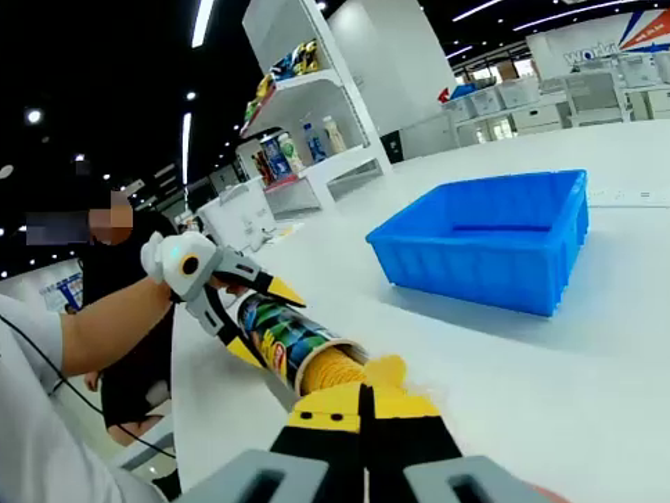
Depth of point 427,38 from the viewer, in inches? Point 427,38 sits about 103.0 inches away.
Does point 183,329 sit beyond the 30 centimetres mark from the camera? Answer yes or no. Yes.
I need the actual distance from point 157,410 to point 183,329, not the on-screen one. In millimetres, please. Roughly 644 millimetres in a straight line.
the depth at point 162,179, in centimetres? Roughly 515.4 centimetres from the viewpoint.
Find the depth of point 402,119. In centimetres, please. It's 267.3 centimetres away.
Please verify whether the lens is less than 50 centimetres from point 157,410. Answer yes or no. No.
